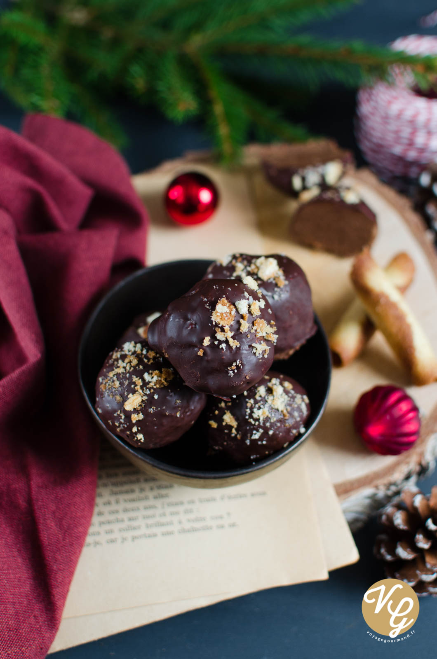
[request] Before I pick it up, is the red christmas ornament ball at (387, 420) wider than 7 centimeters?
[reply] No.
[request] Can you tell whether the black ceramic bowl is broader than 20 centimeters?
[reply] No.
[request] would the butter cookie stick at (358, 316) be more than 4.2 centimeters across
[reply] No.
[request] 3 centimeters wide hole, the chocolate-covered praline at (218, 335) pass or not
[reply] No.
